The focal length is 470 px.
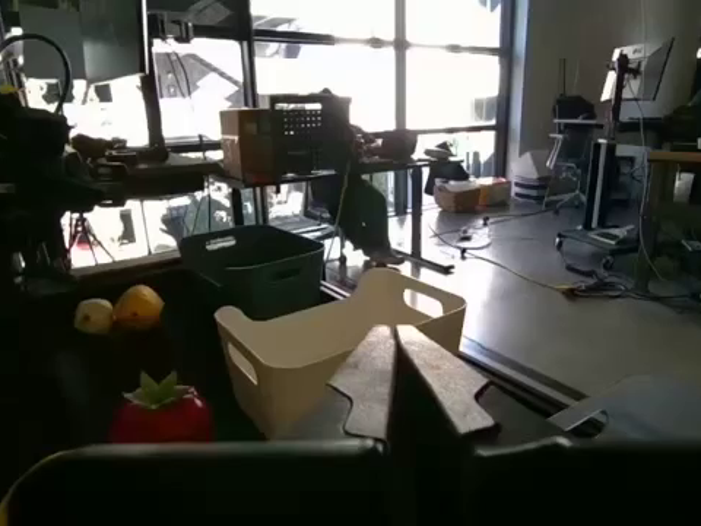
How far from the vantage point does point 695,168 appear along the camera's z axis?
250.2 cm

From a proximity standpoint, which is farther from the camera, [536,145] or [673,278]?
[536,145]

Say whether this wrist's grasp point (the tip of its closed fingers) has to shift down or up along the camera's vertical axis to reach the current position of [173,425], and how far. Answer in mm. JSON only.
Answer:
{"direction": "down", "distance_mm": 89}

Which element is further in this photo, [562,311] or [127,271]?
[562,311]

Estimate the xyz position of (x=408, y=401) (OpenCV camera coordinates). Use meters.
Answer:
(0.011, 0.025, 0.087)

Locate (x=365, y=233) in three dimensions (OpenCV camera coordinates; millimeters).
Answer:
(115, -221, 3518)

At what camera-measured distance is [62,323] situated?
0.60 meters

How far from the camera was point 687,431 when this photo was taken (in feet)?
0.85

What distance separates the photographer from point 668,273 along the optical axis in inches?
115.49

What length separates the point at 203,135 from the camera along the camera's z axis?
3.21 m

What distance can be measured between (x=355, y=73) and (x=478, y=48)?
1.51 meters

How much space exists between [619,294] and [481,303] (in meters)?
0.83

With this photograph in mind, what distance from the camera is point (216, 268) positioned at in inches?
27.79

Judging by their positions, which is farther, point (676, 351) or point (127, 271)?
point (676, 351)

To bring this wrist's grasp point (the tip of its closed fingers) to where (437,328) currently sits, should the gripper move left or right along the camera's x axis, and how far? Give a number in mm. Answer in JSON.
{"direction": "right", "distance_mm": 62}

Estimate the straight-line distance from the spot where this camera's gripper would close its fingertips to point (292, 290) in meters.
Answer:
0.47

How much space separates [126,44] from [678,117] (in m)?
2.89

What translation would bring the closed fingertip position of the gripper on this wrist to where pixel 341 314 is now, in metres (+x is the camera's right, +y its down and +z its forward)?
(-0.022, 0.036, 0.392)

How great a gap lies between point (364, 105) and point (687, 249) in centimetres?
250.8

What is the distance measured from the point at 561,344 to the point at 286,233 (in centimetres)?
196.1

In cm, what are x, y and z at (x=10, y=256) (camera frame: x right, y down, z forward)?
(-45.2, -0.9, 63.0)

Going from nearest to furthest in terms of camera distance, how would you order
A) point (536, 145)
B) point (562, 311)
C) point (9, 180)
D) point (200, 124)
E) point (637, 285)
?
point (9, 180) → point (562, 311) → point (637, 285) → point (200, 124) → point (536, 145)

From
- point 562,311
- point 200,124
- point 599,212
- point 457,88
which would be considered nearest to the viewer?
point 562,311

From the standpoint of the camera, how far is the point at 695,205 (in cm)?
242.8

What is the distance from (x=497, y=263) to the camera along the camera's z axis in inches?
134.28

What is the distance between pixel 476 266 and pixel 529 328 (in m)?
1.01

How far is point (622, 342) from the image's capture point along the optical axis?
7.323 ft
